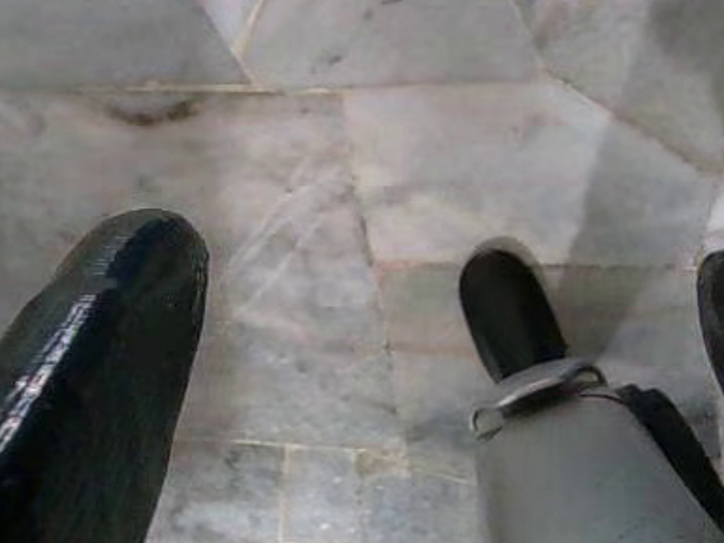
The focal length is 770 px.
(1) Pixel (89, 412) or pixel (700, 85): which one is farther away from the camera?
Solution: pixel (700, 85)
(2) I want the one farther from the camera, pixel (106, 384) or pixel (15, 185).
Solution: pixel (15, 185)
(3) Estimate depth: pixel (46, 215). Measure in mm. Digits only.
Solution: 699
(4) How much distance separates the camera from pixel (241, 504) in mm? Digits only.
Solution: 699
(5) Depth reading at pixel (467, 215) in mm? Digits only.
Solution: 632
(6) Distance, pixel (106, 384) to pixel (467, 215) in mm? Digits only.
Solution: 577
